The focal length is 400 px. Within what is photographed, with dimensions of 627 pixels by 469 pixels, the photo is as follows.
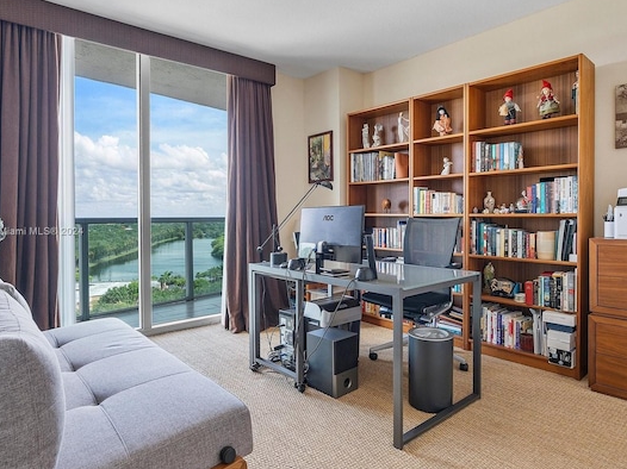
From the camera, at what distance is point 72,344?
1925mm

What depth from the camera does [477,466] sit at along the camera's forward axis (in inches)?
66.9

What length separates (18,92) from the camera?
2671mm

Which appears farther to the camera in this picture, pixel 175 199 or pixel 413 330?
pixel 175 199

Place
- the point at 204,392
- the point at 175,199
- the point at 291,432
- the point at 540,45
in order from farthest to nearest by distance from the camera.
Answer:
the point at 175,199, the point at 540,45, the point at 291,432, the point at 204,392

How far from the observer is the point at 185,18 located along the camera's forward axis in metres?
3.02

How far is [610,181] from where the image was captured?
265 centimetres

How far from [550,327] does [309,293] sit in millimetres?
2076

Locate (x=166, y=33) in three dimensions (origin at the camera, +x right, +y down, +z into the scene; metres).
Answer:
(-1.20, -1.64, 3.29)

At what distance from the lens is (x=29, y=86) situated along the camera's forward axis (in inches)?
107

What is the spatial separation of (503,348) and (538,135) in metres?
1.60

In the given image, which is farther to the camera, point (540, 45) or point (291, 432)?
point (540, 45)

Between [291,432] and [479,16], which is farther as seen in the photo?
[479,16]

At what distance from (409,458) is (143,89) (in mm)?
3334

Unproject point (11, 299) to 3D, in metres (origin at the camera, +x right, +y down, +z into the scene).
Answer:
(-1.05, 0.23, 1.41)

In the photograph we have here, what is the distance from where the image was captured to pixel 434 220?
2.97 meters

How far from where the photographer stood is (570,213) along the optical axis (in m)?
2.61

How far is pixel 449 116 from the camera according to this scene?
3.55 meters

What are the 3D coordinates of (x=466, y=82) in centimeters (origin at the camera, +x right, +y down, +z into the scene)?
(123, -122, 324)

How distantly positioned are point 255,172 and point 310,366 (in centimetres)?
206

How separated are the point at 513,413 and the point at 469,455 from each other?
0.52 metres

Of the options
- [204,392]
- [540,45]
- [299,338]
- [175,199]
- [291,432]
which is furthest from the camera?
[175,199]

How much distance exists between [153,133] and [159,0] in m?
1.12
